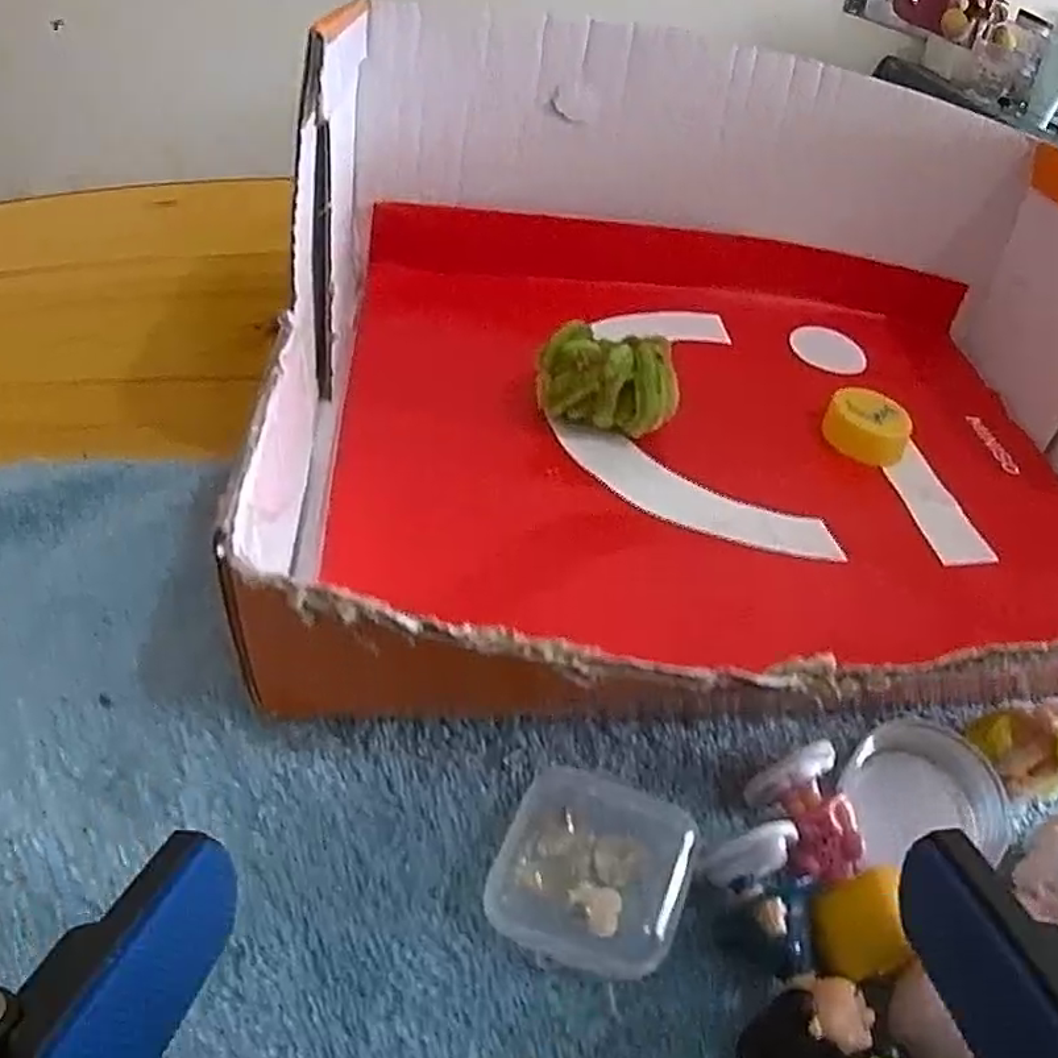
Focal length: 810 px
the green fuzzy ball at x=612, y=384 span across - 2.5 cm
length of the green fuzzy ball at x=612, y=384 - 4.0 cm
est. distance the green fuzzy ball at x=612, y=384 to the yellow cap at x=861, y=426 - 8.5 cm
